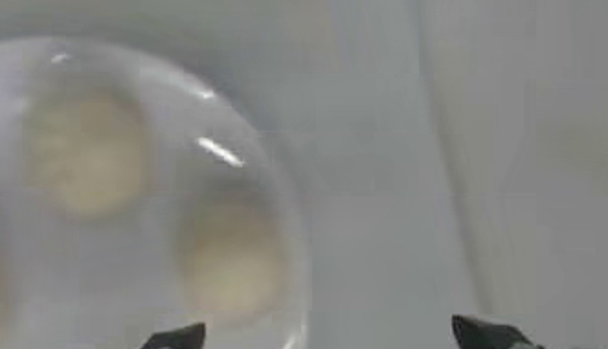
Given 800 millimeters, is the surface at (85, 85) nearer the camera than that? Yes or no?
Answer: yes
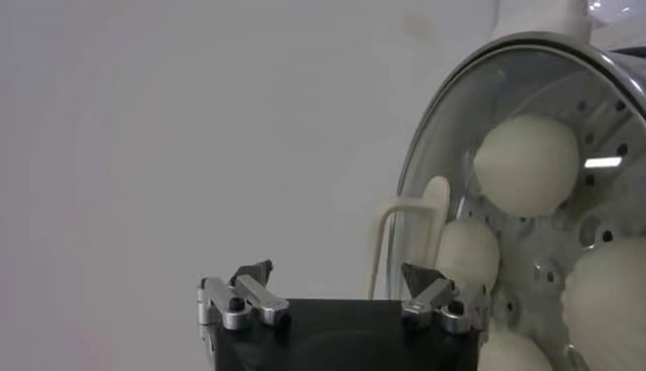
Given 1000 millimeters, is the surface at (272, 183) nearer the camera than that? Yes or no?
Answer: yes
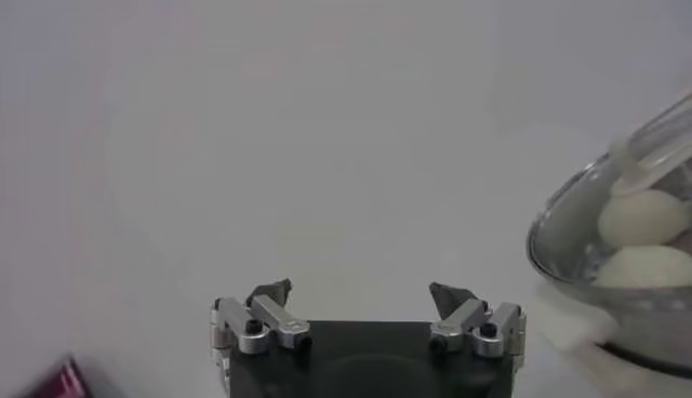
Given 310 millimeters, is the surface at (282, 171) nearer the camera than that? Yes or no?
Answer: no
